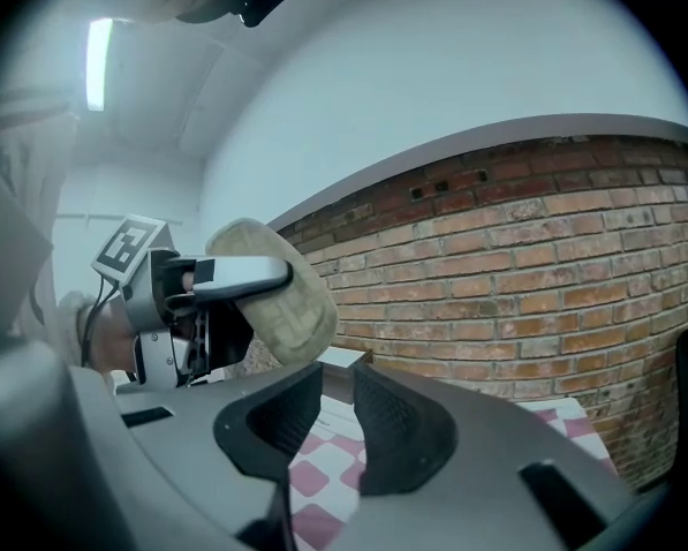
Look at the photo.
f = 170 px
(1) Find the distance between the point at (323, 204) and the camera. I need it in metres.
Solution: That's 0.622 metres.
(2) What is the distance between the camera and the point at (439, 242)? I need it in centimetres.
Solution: Its depth is about 44.8 centimetres.
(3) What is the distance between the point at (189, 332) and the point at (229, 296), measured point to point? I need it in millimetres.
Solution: They're about 68 millimetres apart.
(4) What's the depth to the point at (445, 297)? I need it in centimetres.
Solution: I'd estimate 43.9 centimetres.
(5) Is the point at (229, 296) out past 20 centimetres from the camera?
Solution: no
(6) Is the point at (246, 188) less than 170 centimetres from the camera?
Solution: yes
